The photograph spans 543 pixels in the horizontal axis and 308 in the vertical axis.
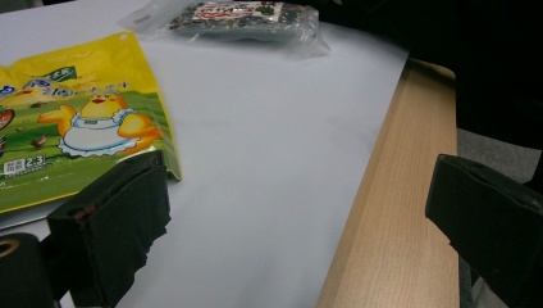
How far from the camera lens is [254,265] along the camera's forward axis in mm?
145

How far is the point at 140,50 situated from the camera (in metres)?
0.270

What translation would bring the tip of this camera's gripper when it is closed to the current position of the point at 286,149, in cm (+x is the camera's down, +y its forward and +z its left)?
(-1.1, 10.4, -0.2)

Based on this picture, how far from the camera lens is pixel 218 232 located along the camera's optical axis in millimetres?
157

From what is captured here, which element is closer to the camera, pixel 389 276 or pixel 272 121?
pixel 389 276

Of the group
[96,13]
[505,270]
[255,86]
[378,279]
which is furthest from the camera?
[96,13]

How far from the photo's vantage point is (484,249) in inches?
2.77

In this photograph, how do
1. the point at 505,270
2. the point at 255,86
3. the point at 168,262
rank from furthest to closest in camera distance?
1. the point at 255,86
2. the point at 168,262
3. the point at 505,270

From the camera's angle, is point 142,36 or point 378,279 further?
point 142,36

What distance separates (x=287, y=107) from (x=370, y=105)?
0.088 meters

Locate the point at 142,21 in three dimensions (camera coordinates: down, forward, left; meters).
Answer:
(-0.177, 0.367, 0.171)

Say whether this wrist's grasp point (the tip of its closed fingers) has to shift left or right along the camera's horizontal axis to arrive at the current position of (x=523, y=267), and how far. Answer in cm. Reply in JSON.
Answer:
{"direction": "right", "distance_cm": 4.6}

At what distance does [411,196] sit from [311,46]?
0.727ft

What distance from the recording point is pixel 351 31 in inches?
17.82

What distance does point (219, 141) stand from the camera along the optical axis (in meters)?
0.216

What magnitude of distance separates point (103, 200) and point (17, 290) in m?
0.020

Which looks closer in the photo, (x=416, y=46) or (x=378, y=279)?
(x=378, y=279)

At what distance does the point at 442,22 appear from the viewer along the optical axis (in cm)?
37.1

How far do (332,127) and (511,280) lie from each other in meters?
0.190

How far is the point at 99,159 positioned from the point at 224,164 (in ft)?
0.251

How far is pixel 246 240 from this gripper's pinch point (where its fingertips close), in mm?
63

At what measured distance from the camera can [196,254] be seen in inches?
5.75

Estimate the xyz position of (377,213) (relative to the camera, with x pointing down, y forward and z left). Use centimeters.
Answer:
(4.4, 20.6, -7.8)

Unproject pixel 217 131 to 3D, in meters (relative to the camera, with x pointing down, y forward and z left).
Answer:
(-0.018, 0.224, 0.044)

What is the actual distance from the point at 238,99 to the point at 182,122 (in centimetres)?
6.1

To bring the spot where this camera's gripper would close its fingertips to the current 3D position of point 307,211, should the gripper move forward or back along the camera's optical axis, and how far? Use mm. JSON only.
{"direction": "forward", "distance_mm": 62}

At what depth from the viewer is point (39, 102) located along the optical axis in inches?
7.58
